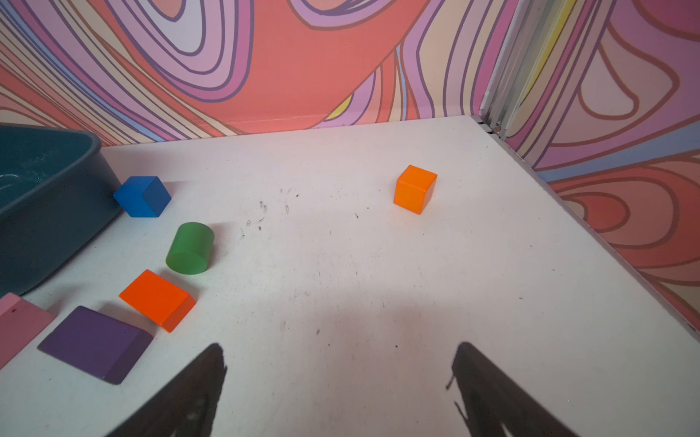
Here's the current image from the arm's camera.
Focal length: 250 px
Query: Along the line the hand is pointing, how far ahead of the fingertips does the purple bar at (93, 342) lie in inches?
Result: about 2.0 inches
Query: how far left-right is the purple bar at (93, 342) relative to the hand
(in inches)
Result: left by 6.6 inches
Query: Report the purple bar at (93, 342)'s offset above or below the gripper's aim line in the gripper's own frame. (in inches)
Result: down by 2.2 inches
